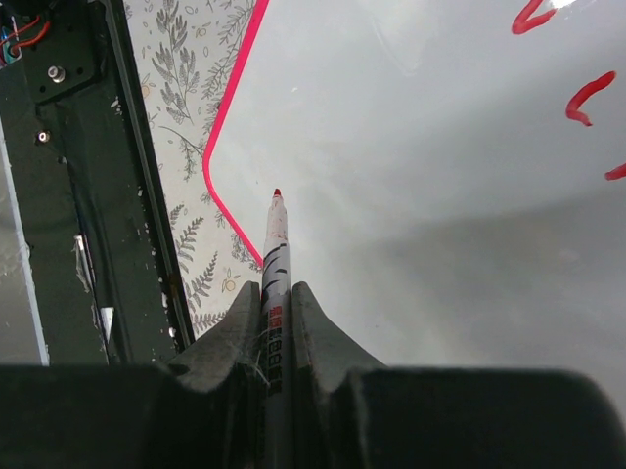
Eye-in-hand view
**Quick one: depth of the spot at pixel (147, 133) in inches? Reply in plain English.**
Approximately 13.1 in.

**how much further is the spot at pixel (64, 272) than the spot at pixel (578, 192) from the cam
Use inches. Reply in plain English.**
7.9 in farther.

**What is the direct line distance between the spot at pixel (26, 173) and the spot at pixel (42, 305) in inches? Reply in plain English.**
Looks like 4.6 in.

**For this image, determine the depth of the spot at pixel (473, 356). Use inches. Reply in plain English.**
I'd say 7.1 in.

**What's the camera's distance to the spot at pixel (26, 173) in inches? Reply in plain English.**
Estimated at 13.8 in.

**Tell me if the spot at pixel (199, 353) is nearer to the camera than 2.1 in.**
no

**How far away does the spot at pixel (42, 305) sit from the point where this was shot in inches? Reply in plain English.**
It's about 13.4 in away.

